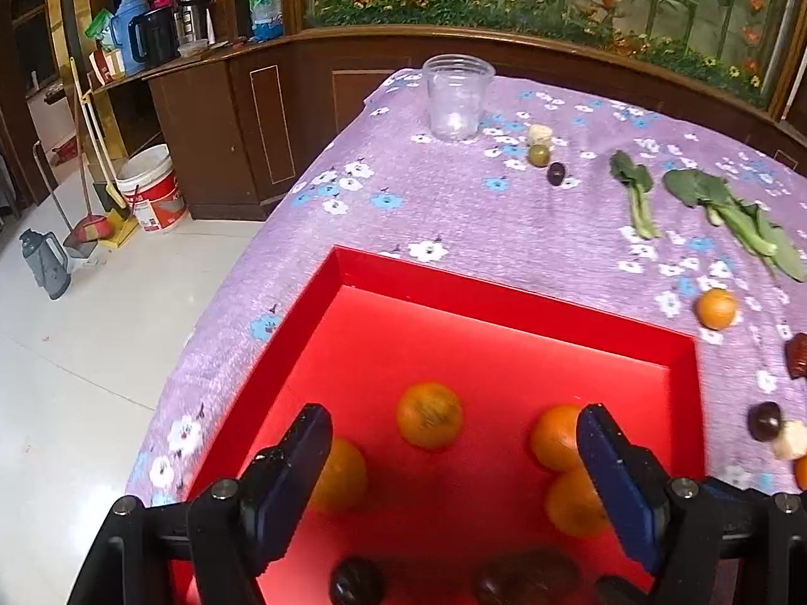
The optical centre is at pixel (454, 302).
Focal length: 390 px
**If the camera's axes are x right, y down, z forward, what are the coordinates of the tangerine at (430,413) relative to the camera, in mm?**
[-11, 50, 172]

